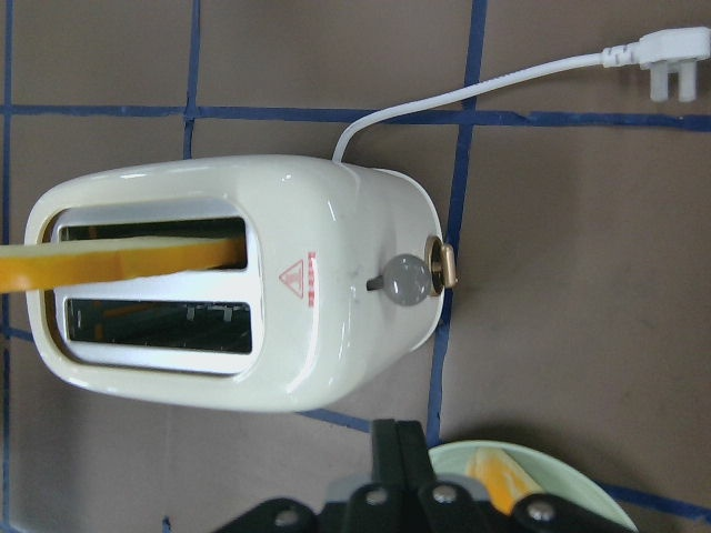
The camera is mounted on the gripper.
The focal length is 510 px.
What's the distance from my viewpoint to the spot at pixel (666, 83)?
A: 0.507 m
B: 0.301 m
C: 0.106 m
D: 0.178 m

B

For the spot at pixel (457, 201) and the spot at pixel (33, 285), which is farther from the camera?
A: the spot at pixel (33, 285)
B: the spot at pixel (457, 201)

B

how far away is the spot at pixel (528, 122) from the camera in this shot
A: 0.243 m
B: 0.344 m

B

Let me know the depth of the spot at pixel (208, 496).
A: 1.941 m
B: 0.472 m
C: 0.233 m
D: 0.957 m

B

